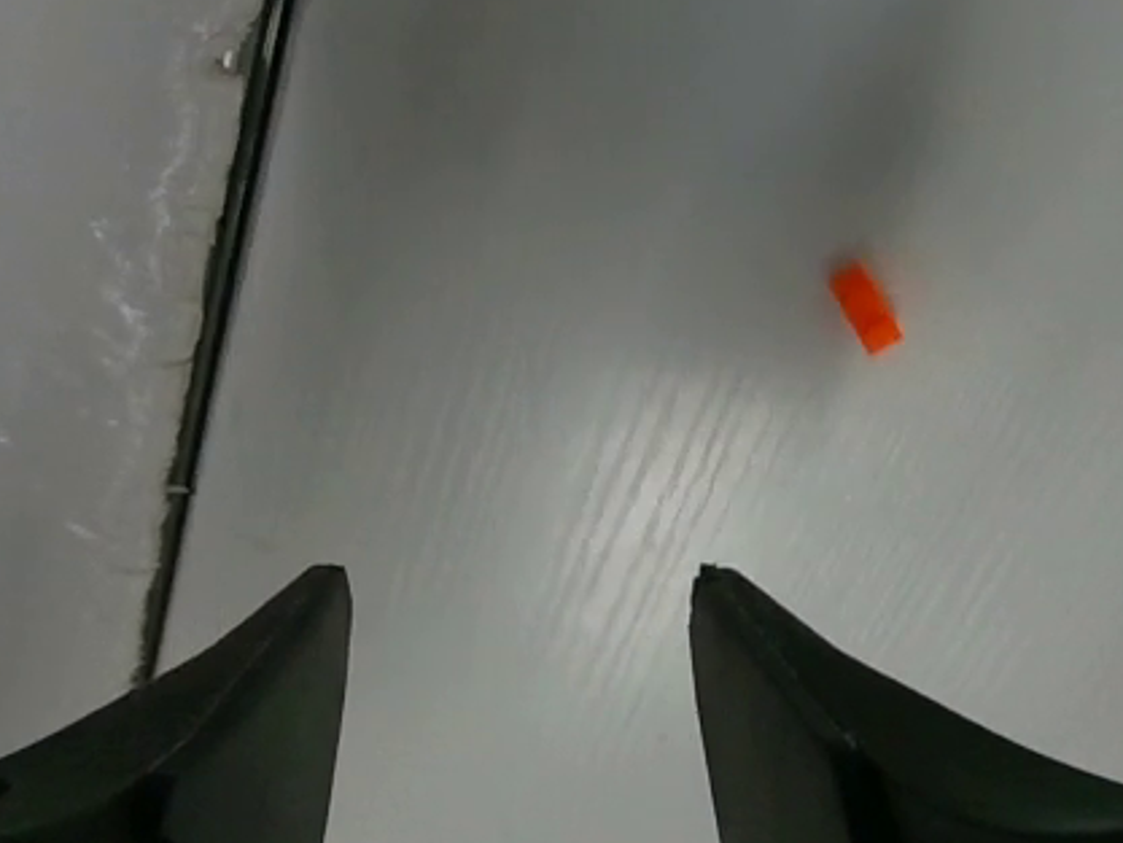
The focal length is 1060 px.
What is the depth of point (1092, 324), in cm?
21.1
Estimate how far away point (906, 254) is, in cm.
21.1
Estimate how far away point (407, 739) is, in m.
0.268
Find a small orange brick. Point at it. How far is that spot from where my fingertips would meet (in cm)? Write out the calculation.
Where the fingertips would meet: at (516, 598), depth: about 14.9 cm
Small orange brick: at (860, 297), depth: about 21.1 cm
Forward = object depth - fingertip depth = 21.1 - 14.9 = 6.2 cm
Right of the fingertips: about 6.7 cm
Down from the fingertips: about -5.1 cm
Total distance = sqrt(forward^2 + right^2 + down^2) = sqrt(6.2^2 + 6.7^2 + (-5.1)^2) = 10.5 cm
